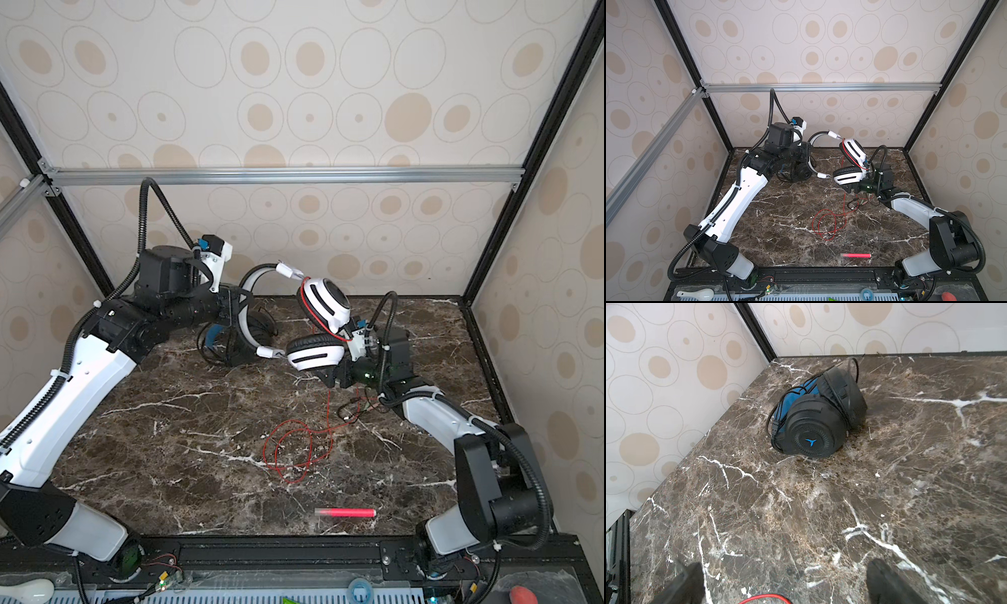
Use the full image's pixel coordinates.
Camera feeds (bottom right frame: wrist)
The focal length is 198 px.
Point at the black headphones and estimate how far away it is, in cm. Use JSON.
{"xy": [817, 420], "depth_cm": 28.7}
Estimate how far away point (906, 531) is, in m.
0.231
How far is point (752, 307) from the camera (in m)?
0.669
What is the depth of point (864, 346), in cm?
48.4
